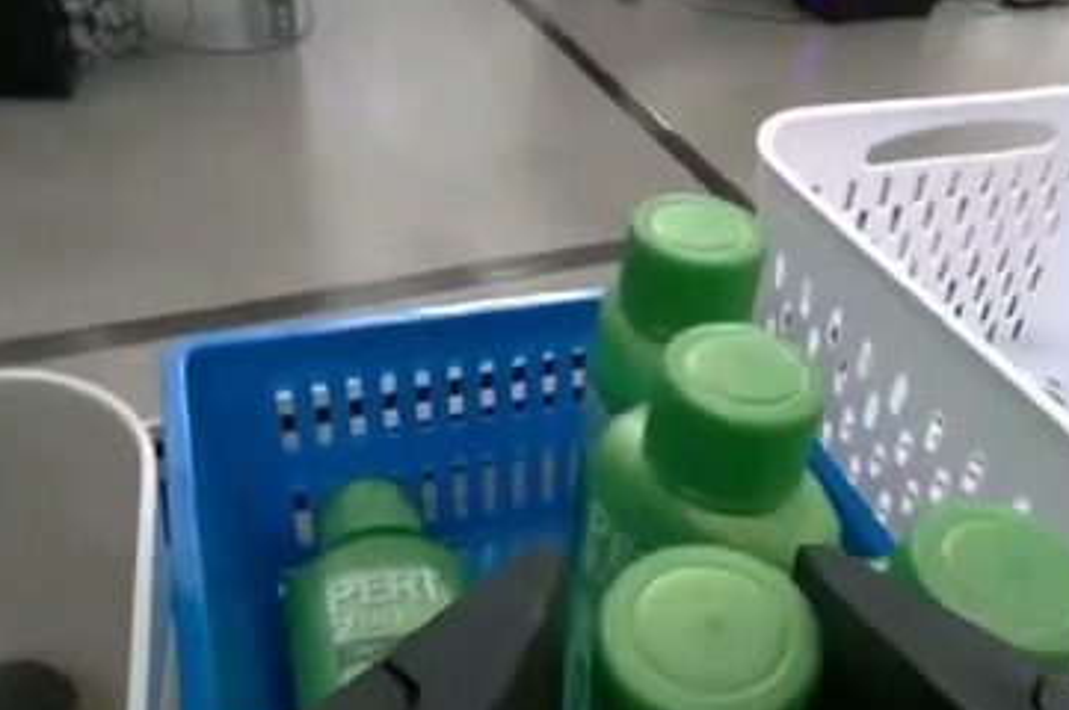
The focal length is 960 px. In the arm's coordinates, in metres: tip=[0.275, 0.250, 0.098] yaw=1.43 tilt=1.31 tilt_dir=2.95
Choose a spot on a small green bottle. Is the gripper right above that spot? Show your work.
Small green bottle: at (984, 560)
Going straight down, the gripper lands at: (681, 601)
Gap right in the image ≈ 0.029 m
Gap up in the image ≈ -0.004 m
Image right, in the arm's axes = (cos(yaw), sin(yaw)) = (cos(1.43), sin(1.43)) = (0.140, 0.990)
Image up, in the arm's axes = (-sin(yaw), cos(yaw)) = (-0.990, 0.140)
Move = gap right * image right + gap up * image up = 0.029 * (0.140, 0.990) + (-0.004) * (-0.990, 0.140) = (0.008, 0.028) m
Goal = tip + move = (0.275, 0.250) + (0.008, 0.028) = (0.283, 0.278) m
Length of the move = sqrt(0.008^2 + 0.028^2) = 0.029 m
Lined up (within 0.02 m)? 0.029 >= 0.02, so no
